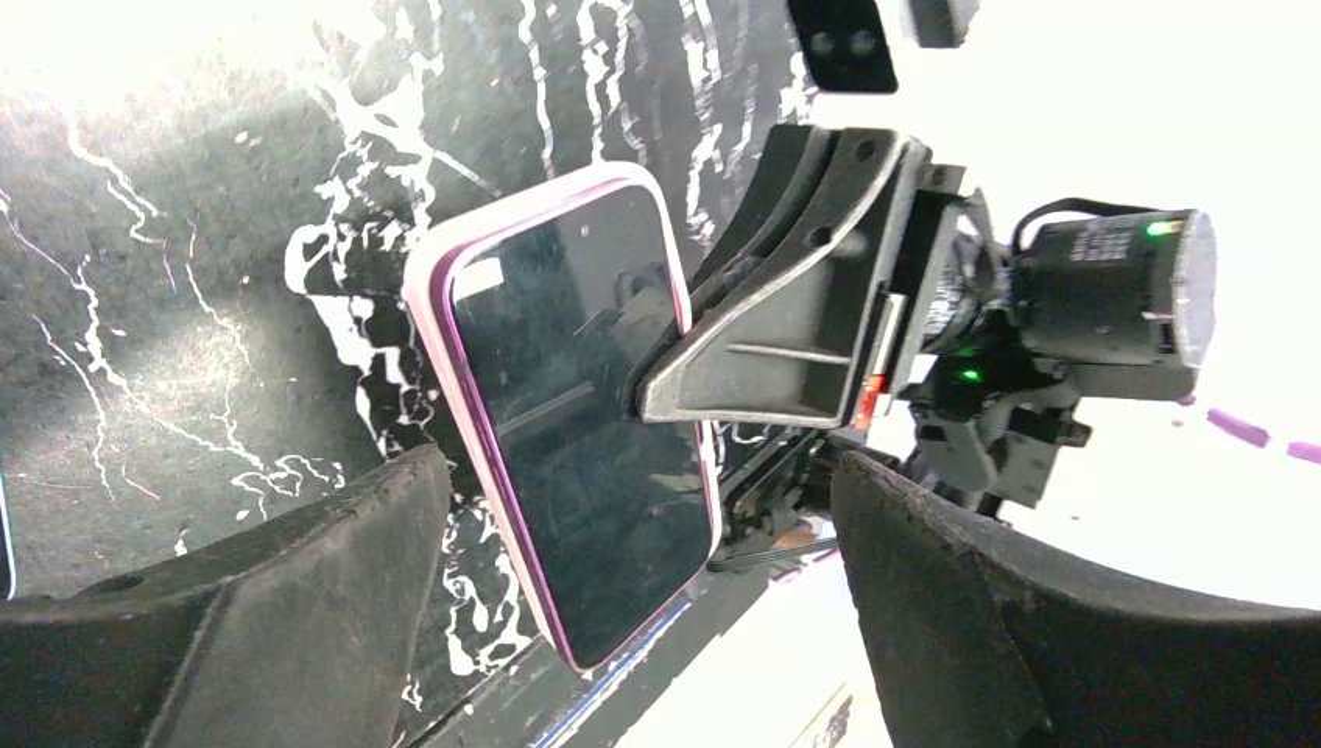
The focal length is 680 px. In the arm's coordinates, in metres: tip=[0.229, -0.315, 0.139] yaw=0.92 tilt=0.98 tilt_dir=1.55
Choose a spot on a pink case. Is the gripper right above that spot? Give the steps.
Pink case: pixel (440, 351)
Spot straight below the gripper: (515, 412)
Error right in the picture ≈ -0.017 m
Error up in the picture ≈ 0.019 m
Picture right, in the arm's axes = (cos(yaw), sin(yaw)) = (cos(0.92), sin(0.92)) = (0.606, 0.796)
Picture up, in the arm's axes = (-sin(yaw), cos(yaw)) = (-0.796, 0.606)
Move = error right × picture right + error up × picture up = -0.017 × (0.606, 0.796) + 0.019 × (-0.796, 0.606) = (-0.025, -0.002) m
Goal = tip + move = (0.229, -0.315) + (-0.025, -0.002) = (0.204, -0.317) m
Length of the move = √((-0.025)² + (-0.002)²) = 0.025 m
Lined up (within 0.02 m)? 0.025 ≥ 0.02, so no
